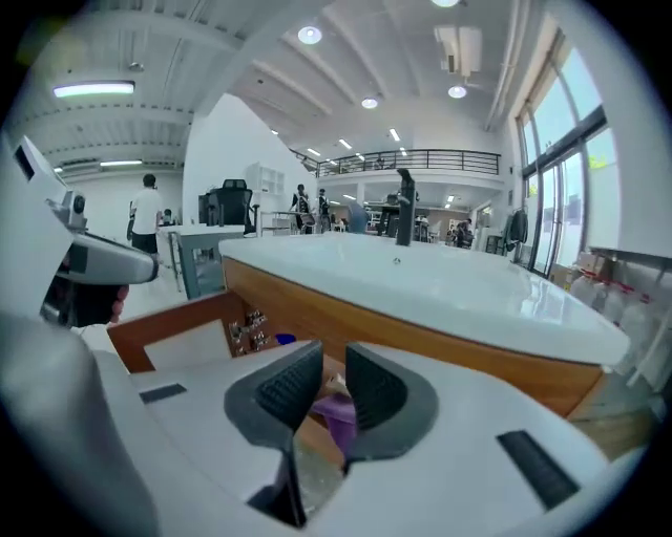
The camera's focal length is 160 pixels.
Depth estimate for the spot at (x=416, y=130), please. about 462.2 centimeters
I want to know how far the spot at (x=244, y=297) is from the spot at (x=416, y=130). about 754.3 centimeters
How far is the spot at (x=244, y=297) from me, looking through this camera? about 25.9 centimeters
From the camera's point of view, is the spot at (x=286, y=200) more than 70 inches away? yes
